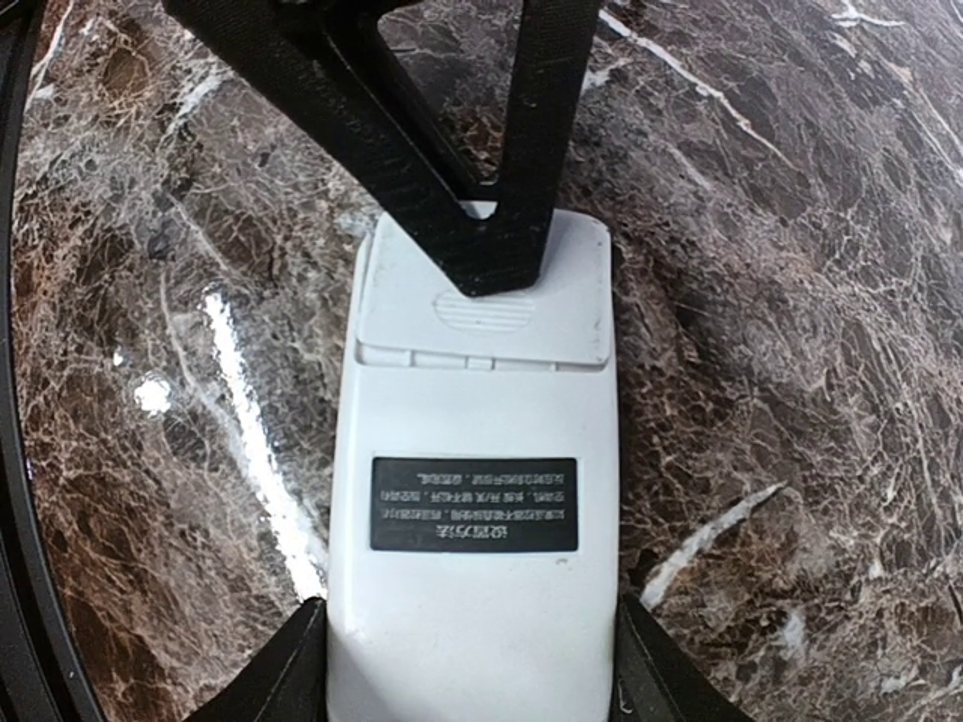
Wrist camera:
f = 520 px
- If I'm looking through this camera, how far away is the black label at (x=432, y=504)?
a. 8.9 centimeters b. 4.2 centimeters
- a
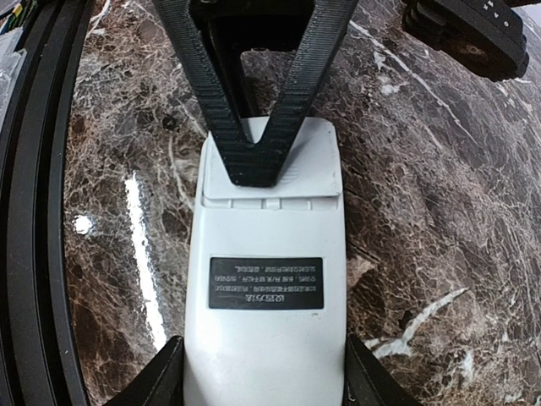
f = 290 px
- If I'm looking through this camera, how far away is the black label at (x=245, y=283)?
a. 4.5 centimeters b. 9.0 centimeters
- b
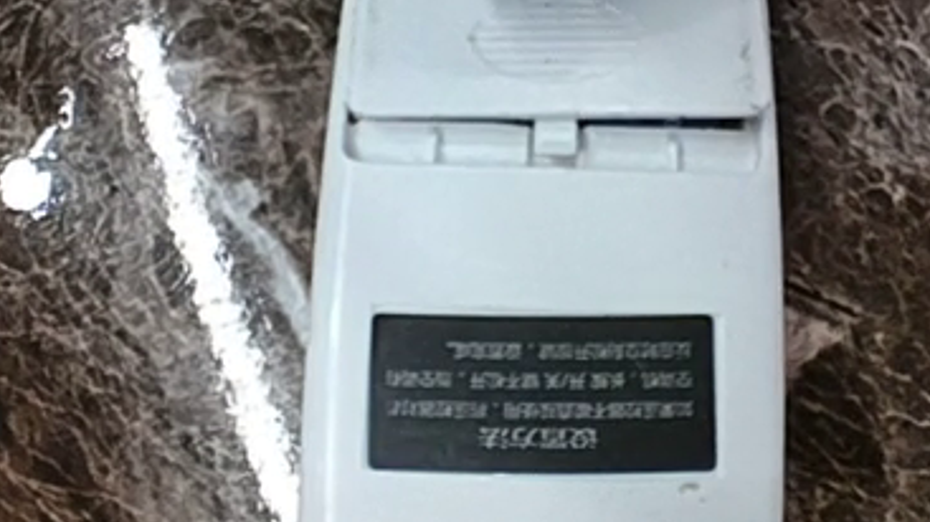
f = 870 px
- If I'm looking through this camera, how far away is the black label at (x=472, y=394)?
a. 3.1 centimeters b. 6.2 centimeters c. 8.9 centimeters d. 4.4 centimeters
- c
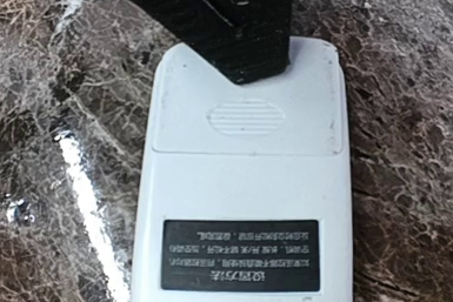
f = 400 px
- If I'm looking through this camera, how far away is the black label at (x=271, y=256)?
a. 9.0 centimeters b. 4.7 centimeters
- a
